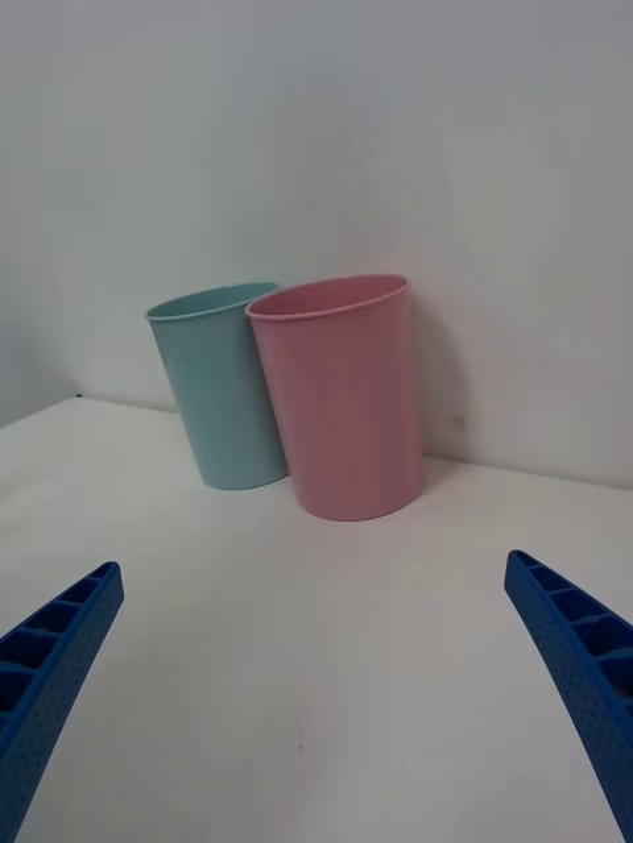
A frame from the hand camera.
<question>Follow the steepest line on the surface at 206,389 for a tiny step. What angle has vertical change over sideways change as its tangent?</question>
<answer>88°</answer>
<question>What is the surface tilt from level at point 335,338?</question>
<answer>84°</answer>
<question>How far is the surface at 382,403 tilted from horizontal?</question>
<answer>89°</answer>
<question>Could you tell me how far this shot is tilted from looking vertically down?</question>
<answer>66°</answer>
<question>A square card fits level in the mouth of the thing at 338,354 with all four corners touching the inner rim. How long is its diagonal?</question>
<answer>0.149 m</answer>
